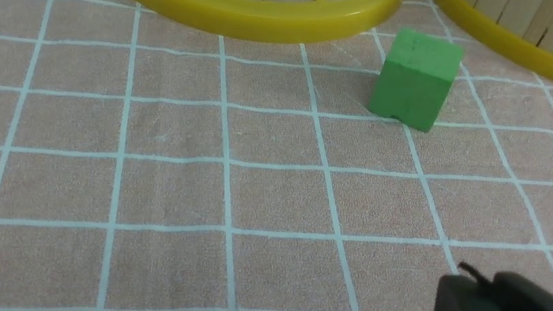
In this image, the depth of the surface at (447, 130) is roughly 33 cm.
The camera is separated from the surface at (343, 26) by 37 cm.
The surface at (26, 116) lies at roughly 28 cm from the camera.
